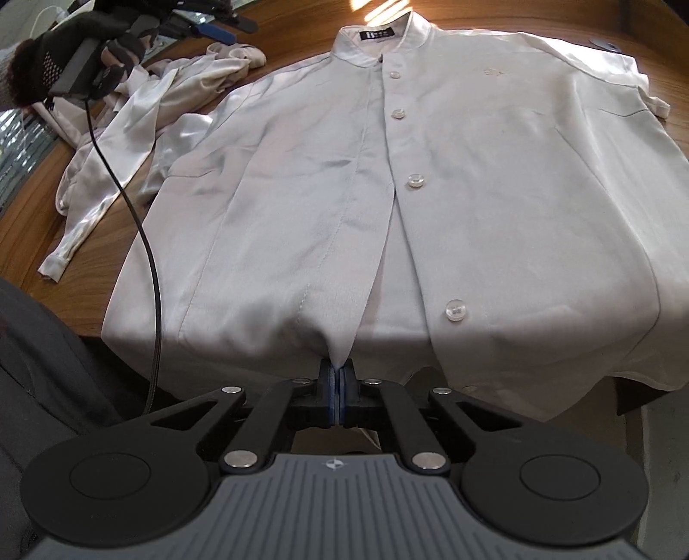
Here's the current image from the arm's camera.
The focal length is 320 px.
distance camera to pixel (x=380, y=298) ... 6.5 in
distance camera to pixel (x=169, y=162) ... 14.4 in
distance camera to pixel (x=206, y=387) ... 8.6 in
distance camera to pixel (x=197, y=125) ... 15.6 in
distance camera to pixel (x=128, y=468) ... 1.8 in
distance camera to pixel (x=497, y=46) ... 11.3 in
